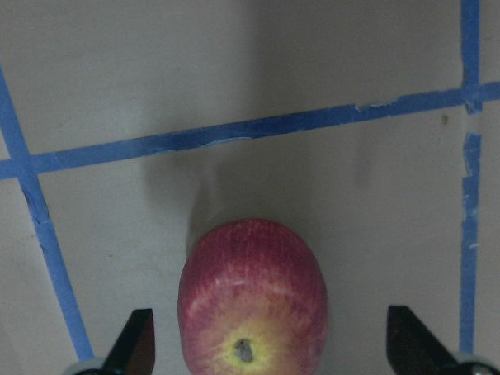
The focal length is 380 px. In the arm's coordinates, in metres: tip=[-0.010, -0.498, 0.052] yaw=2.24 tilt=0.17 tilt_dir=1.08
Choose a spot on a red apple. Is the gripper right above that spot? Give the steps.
Red apple: at (253, 301)
Going straight down, the gripper lands at: (267, 315)
Gap right in the picture ≈ -0.006 m
Gap up in the picture ≈ 0.007 m
Picture right, in the arm's axes = (cos(yaw), sin(yaw)) = (cos(2.24), sin(2.24)) = (-0.620, 0.784)
Picture up, in the arm's axes = (-sin(yaw), cos(yaw)) = (-0.784, -0.620)
Move = gap right × picture right + gap up × picture up = -0.006 × (-0.620, 0.784) + 0.007 × (-0.784, -0.620) = (-0.002, -0.009) m
Goal = tip + move = (-0.010, -0.498) + (-0.002, -0.009) = (-0.012, -0.507) m
Distance to move = √((-0.002)² + (-0.009)²) = 0.009 m
Lined up (within 0.02 m)? 0.009 < 0.02, so yes
